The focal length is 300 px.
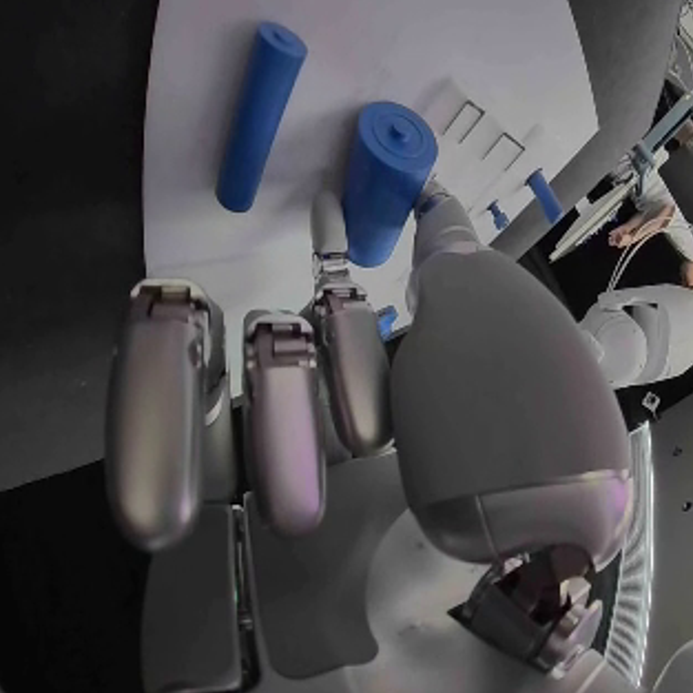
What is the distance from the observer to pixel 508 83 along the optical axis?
109 mm

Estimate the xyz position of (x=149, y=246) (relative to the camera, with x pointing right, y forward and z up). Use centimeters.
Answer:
(-8.1, 10.5, 2.8)

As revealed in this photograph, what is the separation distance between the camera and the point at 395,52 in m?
0.080

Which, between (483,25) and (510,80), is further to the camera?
(510,80)

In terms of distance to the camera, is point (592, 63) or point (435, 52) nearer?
point (435, 52)

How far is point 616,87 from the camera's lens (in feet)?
0.510

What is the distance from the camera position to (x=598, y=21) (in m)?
0.085

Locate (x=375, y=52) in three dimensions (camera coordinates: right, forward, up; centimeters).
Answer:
(0.7, 7.7, 7.7)

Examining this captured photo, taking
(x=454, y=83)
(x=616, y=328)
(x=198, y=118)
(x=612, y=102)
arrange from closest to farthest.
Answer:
(x=198, y=118), (x=454, y=83), (x=612, y=102), (x=616, y=328)

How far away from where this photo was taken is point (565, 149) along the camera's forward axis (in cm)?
20.6

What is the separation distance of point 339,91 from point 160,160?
0.063 metres

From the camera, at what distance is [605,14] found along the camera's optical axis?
8.1 centimetres

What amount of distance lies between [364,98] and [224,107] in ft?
0.165

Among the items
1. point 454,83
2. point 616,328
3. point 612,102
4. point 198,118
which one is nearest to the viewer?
point 198,118

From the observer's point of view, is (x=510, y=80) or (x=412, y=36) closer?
(x=412, y=36)

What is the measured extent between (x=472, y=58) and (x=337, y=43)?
0.064m

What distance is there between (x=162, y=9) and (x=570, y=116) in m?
0.264

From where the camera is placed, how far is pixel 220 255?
0.432 feet

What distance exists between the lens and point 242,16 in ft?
0.177

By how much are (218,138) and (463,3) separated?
9.4 centimetres

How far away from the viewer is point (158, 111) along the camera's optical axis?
0.065m

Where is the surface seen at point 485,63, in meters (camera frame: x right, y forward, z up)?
(0.059, 0.095, 0.099)
